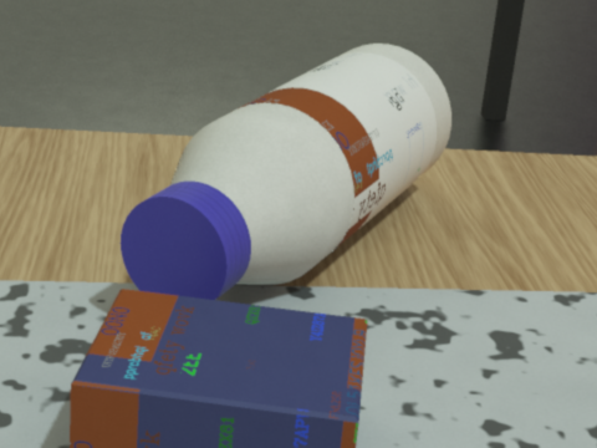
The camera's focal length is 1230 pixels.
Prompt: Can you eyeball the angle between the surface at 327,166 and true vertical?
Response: About 36 degrees.

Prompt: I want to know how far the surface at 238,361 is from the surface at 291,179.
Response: About 7.6 cm.

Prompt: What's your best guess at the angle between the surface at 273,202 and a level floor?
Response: About 60 degrees.

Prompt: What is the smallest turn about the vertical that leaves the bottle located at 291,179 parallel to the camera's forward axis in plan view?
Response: About 23 degrees.

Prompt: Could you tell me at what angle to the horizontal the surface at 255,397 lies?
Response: About 1 degree.

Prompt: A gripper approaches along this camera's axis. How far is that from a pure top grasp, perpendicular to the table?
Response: About 67 degrees.

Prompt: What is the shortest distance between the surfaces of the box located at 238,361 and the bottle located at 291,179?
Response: About 1.7 cm.

